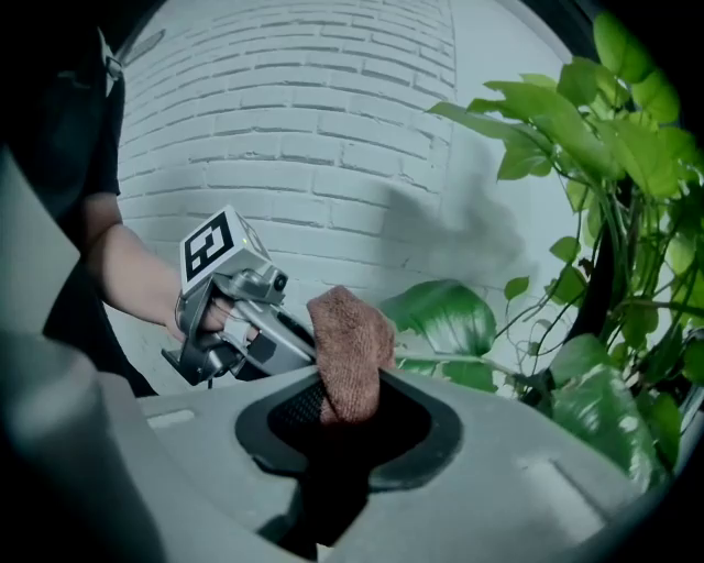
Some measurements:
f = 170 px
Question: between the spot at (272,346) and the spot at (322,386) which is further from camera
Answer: spot at (272,346)

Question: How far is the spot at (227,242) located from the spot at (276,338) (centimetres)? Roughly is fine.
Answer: 8

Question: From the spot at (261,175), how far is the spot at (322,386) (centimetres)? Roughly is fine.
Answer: 38

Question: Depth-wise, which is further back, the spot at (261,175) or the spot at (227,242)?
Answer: spot at (261,175)

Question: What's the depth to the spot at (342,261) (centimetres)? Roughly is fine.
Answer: 37

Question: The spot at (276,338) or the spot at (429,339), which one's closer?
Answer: spot at (276,338)

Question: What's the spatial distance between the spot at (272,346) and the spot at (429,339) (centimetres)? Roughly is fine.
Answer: 15

